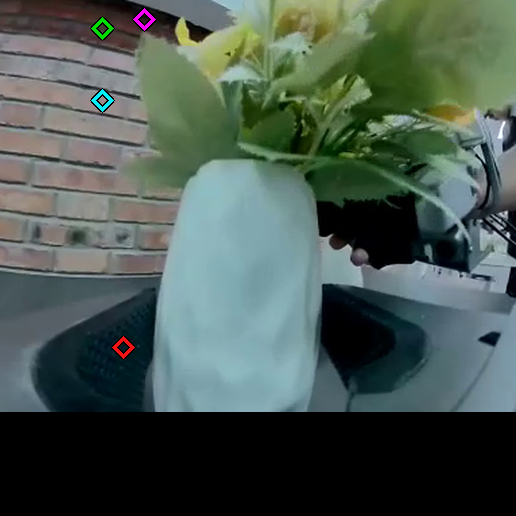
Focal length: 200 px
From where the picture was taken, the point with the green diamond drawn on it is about 12.3 inches away.
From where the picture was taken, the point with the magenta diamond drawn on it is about 14.5 inches away.
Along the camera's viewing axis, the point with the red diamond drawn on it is 1.6 inches out.
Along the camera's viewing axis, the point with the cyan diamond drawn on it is 13.7 inches out.
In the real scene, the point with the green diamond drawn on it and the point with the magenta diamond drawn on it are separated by 4.6 inches, point to point.
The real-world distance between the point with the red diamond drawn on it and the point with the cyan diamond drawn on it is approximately 20.3 inches.
